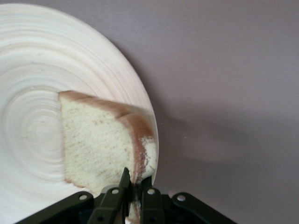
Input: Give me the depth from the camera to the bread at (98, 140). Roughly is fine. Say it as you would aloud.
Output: Eight inches.
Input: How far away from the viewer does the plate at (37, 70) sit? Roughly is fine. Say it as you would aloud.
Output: Nine inches.
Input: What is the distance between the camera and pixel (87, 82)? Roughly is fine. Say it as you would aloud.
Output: Eight inches.
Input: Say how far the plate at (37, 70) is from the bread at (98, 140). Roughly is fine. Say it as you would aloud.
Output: Five inches.
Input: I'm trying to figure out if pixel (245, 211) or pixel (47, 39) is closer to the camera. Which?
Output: Pixel (47, 39).
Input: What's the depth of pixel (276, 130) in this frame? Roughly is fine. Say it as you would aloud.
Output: Eight inches.
